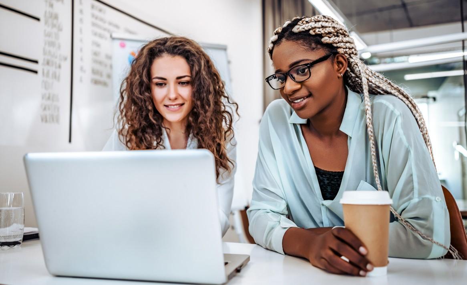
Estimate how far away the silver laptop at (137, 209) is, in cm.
62.3
